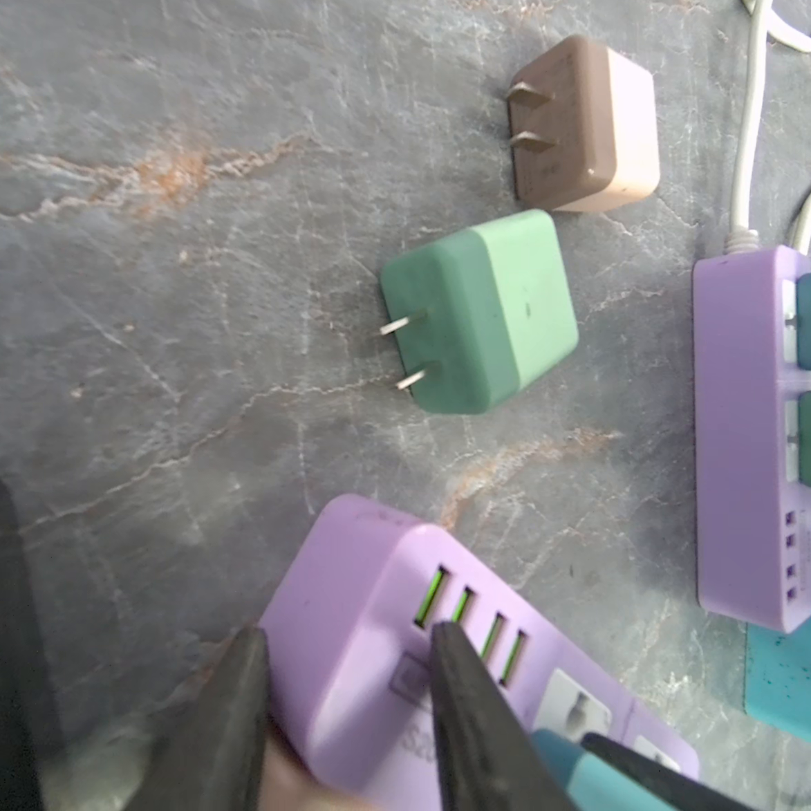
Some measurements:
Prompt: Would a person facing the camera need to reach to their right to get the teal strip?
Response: no

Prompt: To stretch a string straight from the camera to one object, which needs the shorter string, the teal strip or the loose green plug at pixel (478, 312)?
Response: the loose green plug

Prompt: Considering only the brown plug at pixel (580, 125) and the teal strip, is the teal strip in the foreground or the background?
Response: the background

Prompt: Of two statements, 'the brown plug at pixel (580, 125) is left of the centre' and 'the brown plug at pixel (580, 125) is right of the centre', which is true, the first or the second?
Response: the second

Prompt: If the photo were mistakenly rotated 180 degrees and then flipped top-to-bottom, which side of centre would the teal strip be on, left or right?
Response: left

